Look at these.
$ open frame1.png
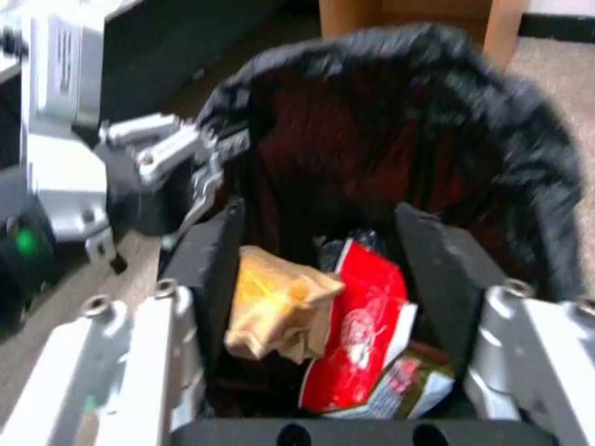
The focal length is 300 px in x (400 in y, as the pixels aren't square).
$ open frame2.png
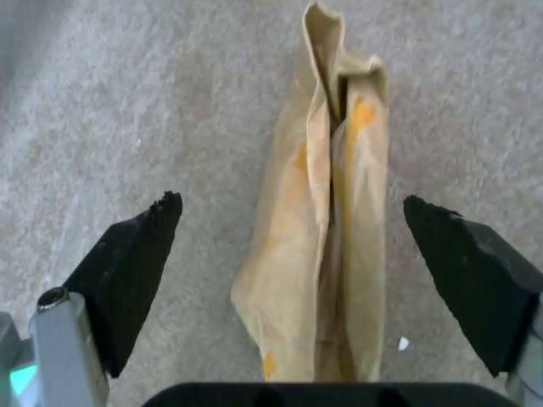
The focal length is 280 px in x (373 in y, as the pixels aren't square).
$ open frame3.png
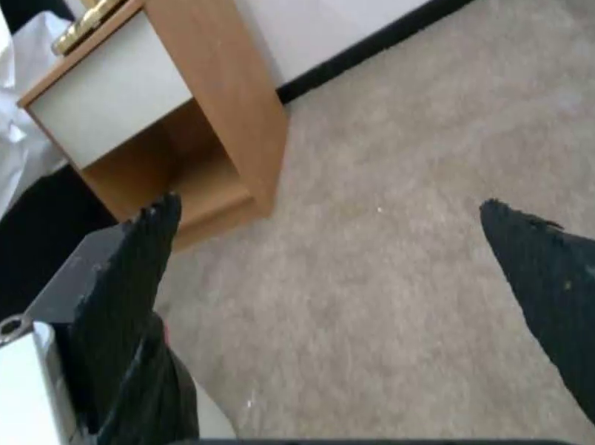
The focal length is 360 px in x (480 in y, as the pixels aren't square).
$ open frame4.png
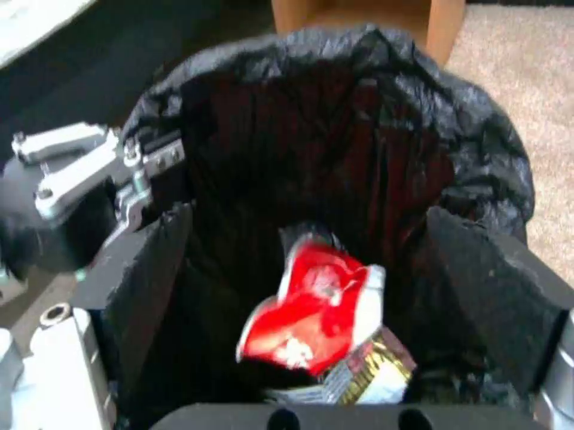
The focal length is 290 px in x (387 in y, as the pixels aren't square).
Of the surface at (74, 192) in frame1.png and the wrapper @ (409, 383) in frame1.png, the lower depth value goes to the surface at (74, 192) in frame1.png.
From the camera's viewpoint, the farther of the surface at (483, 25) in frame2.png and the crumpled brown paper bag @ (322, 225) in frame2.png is the surface at (483, 25) in frame2.png.
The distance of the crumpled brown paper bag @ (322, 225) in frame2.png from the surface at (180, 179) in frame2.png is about 13.5cm.
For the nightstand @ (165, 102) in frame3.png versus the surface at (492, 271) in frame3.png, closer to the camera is the surface at (492, 271) in frame3.png.
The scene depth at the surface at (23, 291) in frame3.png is 82.0cm.
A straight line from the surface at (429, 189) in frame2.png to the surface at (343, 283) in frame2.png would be 9.3cm long.
